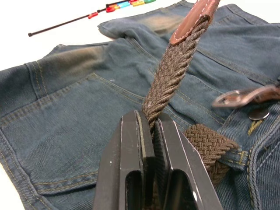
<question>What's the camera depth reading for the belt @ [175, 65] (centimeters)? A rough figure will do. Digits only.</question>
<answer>9</answer>
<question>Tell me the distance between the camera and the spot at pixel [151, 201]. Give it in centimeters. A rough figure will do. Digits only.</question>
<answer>7</answer>
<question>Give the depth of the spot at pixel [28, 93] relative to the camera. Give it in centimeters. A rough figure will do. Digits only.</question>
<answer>24</answer>
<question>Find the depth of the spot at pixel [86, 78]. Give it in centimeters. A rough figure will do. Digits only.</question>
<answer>26</answer>
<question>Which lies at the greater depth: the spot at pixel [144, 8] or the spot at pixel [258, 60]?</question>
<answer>spot at pixel [144, 8]</answer>
